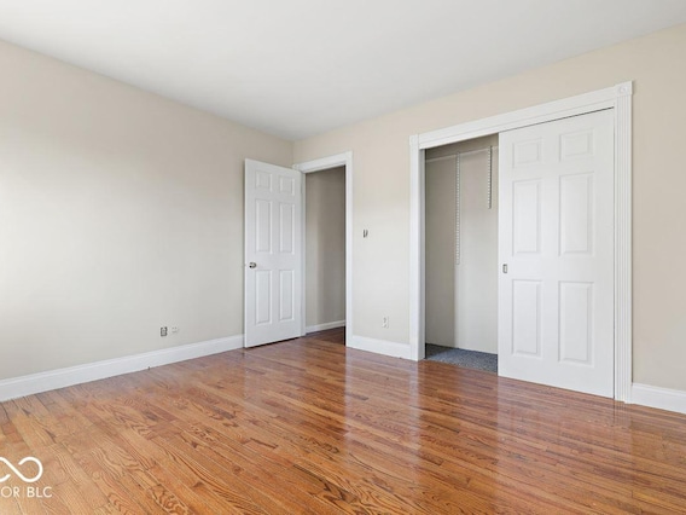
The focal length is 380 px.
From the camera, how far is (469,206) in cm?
451

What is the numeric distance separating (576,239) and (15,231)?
4.55 meters

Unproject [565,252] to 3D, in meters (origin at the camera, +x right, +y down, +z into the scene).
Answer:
(1.89, -0.05, 3.19)

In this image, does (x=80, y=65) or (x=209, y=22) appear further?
(x=80, y=65)

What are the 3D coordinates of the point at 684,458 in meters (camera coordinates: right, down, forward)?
(1.87, 1.10, 2.06)

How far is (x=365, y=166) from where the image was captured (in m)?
4.60

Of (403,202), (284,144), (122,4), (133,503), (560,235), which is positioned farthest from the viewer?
(284,144)

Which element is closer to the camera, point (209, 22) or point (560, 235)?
point (209, 22)

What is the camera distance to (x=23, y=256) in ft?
9.94

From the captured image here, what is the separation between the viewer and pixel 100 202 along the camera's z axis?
11.4 ft

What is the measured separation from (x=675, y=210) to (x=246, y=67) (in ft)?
11.7

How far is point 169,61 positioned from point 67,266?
1984 mm

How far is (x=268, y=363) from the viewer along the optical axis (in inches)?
157

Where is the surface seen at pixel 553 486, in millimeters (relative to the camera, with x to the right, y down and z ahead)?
(1020, 1106, 1821)

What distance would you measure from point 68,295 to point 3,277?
46cm

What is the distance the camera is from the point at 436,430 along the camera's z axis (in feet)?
7.89

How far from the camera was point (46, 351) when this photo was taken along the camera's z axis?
315 cm

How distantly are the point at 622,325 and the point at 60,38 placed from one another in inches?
192

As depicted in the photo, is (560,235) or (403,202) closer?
(560,235)

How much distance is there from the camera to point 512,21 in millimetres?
2661

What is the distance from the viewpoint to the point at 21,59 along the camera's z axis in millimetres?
3040

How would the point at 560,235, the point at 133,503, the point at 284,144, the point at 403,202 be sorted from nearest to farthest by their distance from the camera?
the point at 133,503 < the point at 560,235 < the point at 403,202 < the point at 284,144

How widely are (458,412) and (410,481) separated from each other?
96 centimetres
